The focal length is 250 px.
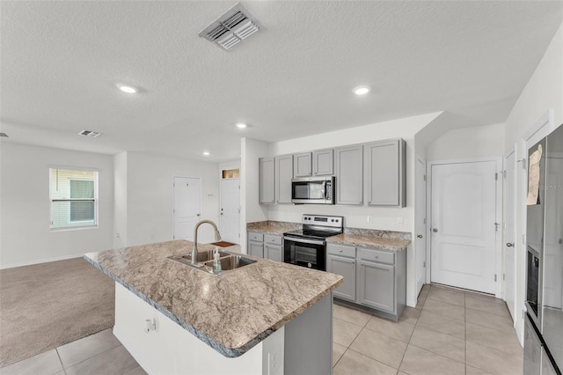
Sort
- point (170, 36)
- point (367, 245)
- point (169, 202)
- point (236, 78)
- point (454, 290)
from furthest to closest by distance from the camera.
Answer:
point (169, 202)
point (454, 290)
point (367, 245)
point (236, 78)
point (170, 36)

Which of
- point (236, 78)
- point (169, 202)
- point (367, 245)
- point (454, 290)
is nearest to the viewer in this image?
point (236, 78)

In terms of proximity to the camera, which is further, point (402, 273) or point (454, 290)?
point (454, 290)

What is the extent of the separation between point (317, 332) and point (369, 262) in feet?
5.46

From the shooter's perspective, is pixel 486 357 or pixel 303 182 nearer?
pixel 486 357

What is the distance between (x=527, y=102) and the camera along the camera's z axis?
227 centimetres

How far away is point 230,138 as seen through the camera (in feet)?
14.8

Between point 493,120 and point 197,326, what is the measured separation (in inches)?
166

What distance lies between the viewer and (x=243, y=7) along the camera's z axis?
1.33 meters

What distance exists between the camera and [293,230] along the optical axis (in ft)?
14.3

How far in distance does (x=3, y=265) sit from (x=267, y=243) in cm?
524

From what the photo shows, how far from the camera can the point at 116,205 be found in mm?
6152

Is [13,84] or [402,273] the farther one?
[402,273]

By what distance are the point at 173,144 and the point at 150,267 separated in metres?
3.62

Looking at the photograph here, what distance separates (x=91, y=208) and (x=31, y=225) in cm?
110

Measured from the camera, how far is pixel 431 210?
4035 mm

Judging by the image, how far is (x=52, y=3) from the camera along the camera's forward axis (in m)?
1.34

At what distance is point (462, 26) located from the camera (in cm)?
151

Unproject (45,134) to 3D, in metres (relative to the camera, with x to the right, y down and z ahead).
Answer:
(-3.95, -0.89, 4.16)

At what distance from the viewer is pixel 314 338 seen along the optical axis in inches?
63.2

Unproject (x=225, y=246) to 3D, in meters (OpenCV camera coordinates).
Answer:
(-1.61, 1.68, 7.15)

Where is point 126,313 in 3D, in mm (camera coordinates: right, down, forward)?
(-1467, 1193, 2350)

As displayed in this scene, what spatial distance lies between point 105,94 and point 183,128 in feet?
4.51
